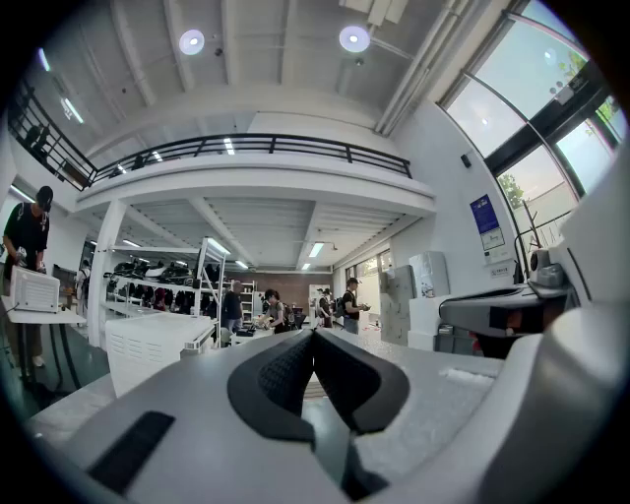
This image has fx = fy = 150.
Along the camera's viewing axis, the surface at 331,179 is 1.76 meters out.
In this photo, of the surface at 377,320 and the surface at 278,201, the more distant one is the surface at 377,320.
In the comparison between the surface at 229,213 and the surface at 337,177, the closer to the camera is the surface at 337,177.
